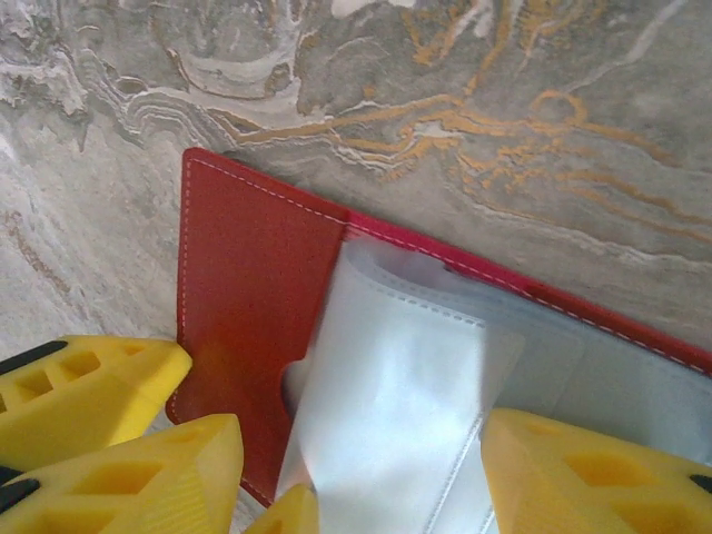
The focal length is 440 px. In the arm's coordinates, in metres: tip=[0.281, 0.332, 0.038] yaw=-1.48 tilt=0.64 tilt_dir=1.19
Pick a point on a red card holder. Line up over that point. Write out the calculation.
Red card holder: at (260, 239)
Where the gripper would land: (363, 431)
Error right in the picture ~ -0.042 m
Error up in the picture ~ 0.039 m
Picture right, in the arm's axes = (cos(yaw), sin(yaw)) = (cos(-1.48), sin(-1.48)) = (0.091, -0.996)
Picture up, in the arm's axes = (-sin(yaw), cos(yaw)) = (0.996, 0.091)
Move = error right * picture right + error up * picture up = -0.042 * (0.091, -0.996) + 0.039 * (0.996, 0.091) = (0.035, 0.045) m
Target = tip + move = (0.281, 0.332) + (0.035, 0.045) = (0.316, 0.377) m
Distance to move = sqrt(0.035**2 + 0.045**2) = 0.057 m
Lined up already (within 0.02 m)? 0.057 >= 0.02, so no
